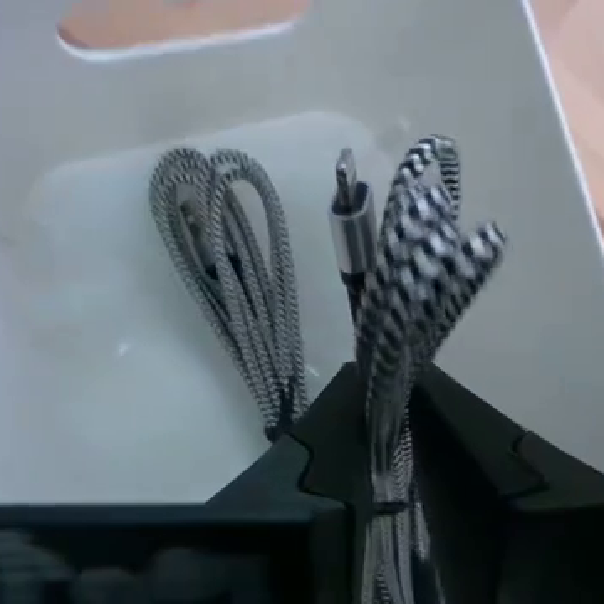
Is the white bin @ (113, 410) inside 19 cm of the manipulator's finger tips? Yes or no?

Yes.

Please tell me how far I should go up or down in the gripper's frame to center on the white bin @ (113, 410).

3.2 cm down.

